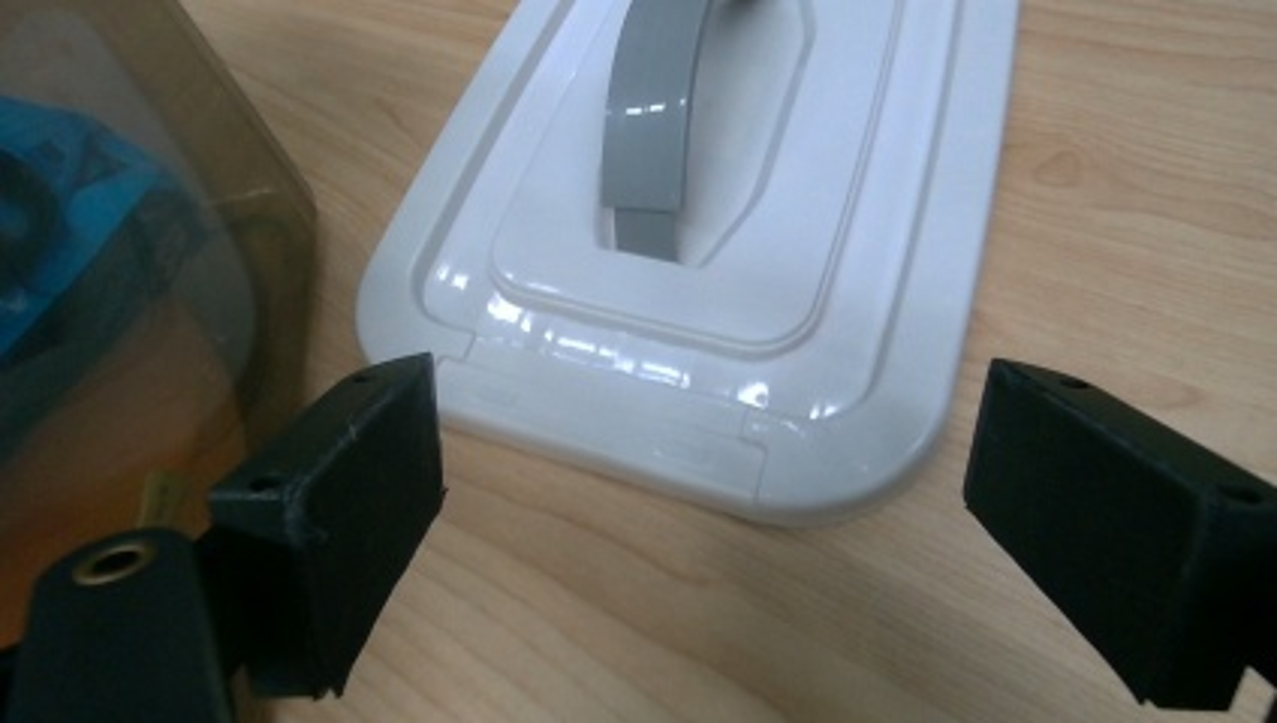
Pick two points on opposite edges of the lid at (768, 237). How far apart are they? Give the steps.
True size ≈ 16.8 cm
Edge pixels: (424, 168), (973, 278)
Size in pixels = √((973 - 424)² + (278 - 168)²) = 560 px
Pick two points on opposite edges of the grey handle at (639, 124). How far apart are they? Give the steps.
True size ≈ 2.2 cm
Edge pixels: (607, 120), (687, 131)
Size in pixels = √((687 - 607)² + (131 - 120)²) = 81 px
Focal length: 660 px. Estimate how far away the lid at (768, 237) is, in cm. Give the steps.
Distance from the camera = focal length × true size / size in pixels = 660 × 16.8 / 560 = 19.8 cm
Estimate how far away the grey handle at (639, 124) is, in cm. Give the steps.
Distance from the camera = focal length × true size / size in pixels = 660 × 2.2 / 81 = 17.9 cm
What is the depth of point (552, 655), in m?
0.15
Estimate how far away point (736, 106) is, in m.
0.21
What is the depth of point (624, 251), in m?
0.19
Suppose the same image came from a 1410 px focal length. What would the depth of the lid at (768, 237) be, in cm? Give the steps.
Distance from the camera = focal length × true size / size in pixels = 1410 × 16.8 / 560 = 42.3 cm
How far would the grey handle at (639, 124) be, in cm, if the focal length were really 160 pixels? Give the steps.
Distance from the camera = focal length × true size / size in pixels = 160 × 2.2 / 81 = 4.3 cm
